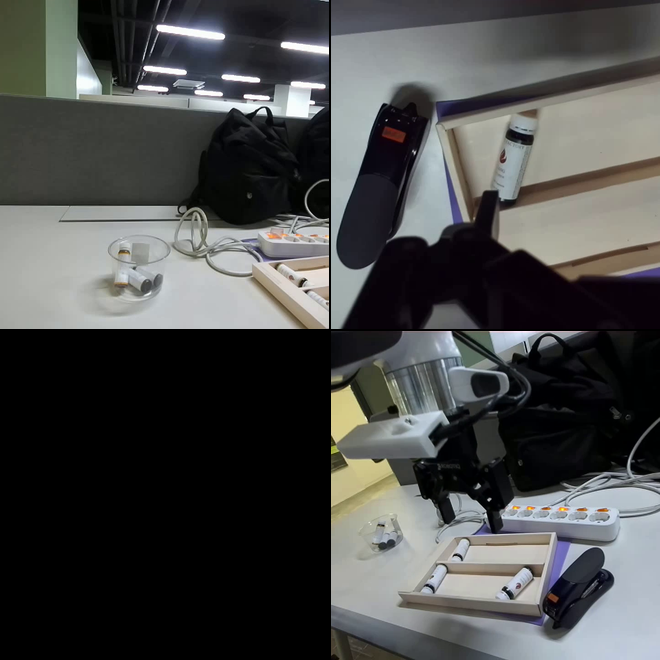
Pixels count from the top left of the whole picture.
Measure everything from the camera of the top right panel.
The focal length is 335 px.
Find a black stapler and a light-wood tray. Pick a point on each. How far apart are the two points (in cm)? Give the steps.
Black stapler: pixel (380, 187), depth ≈ 23.5 cm
Light-wood tray: pixel (613, 132), depth ≈ 30.2 cm
Difference in the image plane ≈ 18.6 cm
Depth difference = 30.2 − 23.5 = 6.7 cm
Distance = √(difference in the image plane² + depth difference²) = √(18.6² + 6.7²) = 19.8 cm
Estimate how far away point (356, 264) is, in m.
0.251
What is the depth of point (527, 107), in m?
0.266
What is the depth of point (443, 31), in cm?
25.9
